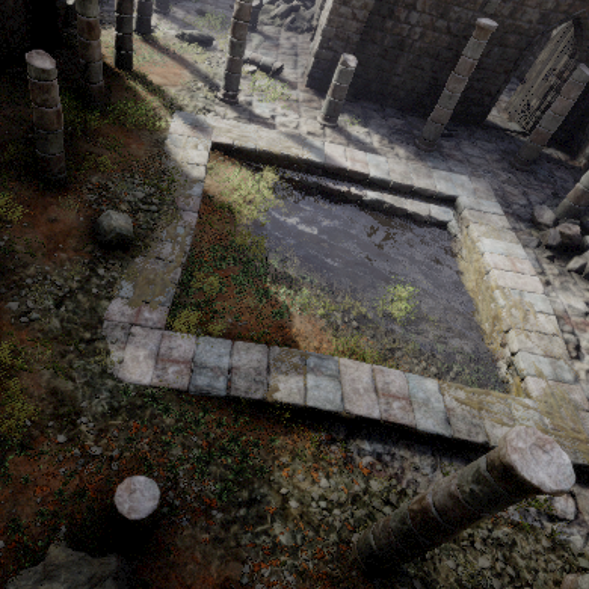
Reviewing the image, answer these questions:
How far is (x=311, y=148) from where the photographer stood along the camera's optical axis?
14812mm

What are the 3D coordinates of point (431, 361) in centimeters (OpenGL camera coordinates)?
(287, -148, -1086)

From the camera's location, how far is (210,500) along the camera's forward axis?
6.95m

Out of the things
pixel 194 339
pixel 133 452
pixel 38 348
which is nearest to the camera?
pixel 133 452

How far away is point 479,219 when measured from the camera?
1442cm

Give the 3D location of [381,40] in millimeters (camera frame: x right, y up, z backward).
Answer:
(2891, 8843, -17807)

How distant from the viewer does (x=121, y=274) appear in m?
9.47

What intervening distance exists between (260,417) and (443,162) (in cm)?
1230

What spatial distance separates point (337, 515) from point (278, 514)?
0.96m

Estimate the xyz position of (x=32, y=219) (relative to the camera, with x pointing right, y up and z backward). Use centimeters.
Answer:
(-532, 151, -923)

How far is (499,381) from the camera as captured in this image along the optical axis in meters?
11.1

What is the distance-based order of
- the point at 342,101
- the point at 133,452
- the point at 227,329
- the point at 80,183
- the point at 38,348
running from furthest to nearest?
the point at 342,101 → the point at 80,183 → the point at 227,329 → the point at 38,348 → the point at 133,452

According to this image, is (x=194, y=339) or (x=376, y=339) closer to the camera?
(x=194, y=339)

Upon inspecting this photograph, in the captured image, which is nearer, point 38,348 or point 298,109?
point 38,348

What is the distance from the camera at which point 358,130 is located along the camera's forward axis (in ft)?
56.8

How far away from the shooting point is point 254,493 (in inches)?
288

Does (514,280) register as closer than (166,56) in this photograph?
Yes

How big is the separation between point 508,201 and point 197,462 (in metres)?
13.4

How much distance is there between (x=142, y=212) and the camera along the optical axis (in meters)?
10.9

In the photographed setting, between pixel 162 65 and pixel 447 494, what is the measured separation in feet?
53.4

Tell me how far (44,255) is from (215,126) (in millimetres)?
7203

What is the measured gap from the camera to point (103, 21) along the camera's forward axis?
18.0 m

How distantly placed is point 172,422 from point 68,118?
8032 millimetres
